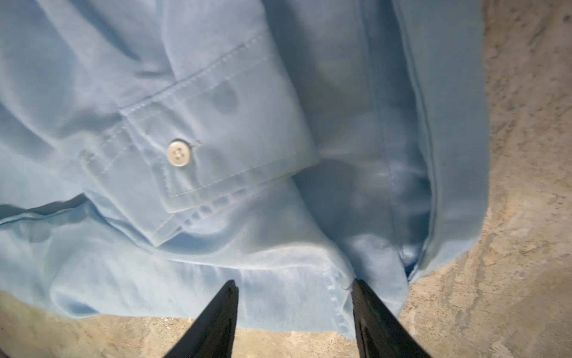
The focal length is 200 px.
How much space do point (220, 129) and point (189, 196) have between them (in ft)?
0.120

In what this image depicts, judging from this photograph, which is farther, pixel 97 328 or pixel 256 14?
pixel 97 328

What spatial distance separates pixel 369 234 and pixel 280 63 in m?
0.088

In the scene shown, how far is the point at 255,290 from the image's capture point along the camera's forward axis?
13.4cm

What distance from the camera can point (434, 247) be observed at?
94 mm

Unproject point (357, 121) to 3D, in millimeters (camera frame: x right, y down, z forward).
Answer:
(30, -24, 95)

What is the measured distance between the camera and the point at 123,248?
0.142 meters

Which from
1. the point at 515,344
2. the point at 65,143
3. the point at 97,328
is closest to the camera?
the point at 65,143

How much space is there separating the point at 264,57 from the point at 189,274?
0.137m

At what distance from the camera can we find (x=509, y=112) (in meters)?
0.087

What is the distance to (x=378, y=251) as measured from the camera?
0.349 feet

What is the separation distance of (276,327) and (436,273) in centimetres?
11.0

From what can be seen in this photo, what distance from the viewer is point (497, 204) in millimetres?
101

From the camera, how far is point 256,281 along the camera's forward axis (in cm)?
13.2

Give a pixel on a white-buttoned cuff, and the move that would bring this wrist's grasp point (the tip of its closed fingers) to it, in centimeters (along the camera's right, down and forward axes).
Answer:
(216, 140), offset (-3.4, -6.6, -0.2)

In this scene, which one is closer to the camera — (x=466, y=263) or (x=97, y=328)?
(x=466, y=263)

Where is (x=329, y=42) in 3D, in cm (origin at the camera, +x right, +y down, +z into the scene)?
(1.5, -5.2, 8.4)

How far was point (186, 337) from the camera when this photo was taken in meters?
0.062
